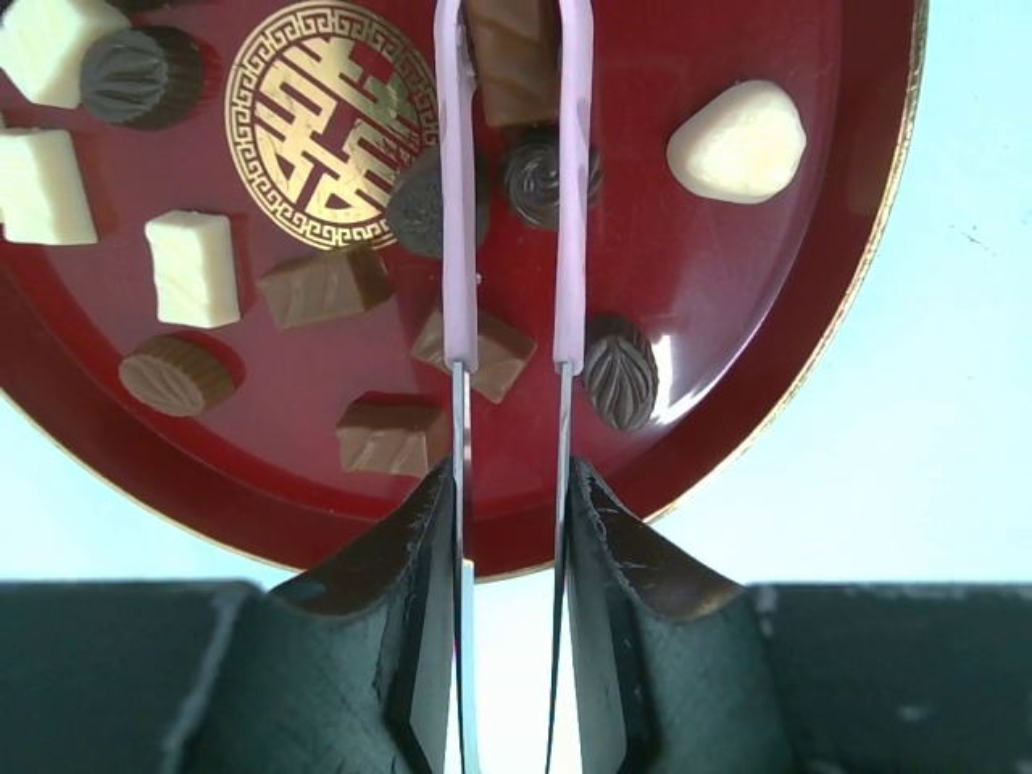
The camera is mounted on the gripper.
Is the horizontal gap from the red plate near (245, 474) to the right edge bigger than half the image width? yes
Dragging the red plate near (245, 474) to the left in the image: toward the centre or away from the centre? away from the centre
